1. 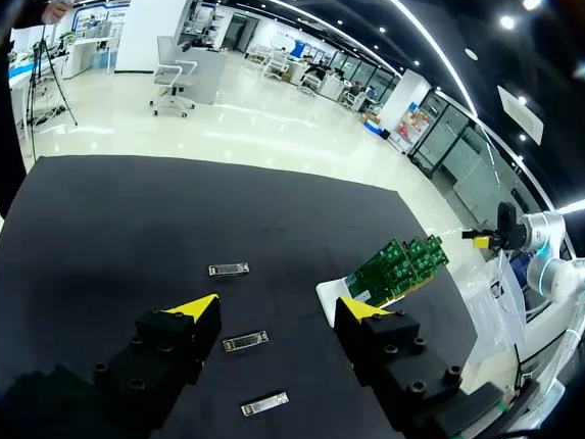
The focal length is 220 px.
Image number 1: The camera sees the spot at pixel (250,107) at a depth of 9.5 feet.
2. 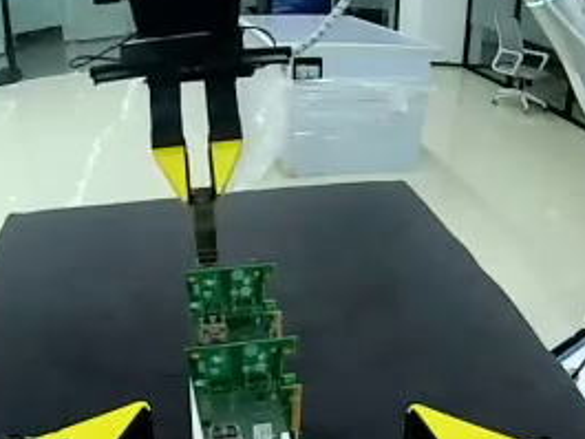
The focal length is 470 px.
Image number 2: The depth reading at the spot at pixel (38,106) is 12.8 feet.
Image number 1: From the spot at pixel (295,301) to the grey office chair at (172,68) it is 8.1 feet.
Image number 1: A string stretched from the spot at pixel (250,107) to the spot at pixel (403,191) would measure 9.0 feet.
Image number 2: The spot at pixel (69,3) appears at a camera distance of 15.0 feet.
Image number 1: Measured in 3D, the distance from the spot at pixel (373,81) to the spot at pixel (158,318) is 22.9 feet.
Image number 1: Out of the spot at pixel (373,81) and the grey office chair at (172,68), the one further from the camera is the spot at pixel (373,81).
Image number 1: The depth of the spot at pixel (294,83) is 16.3 feet.
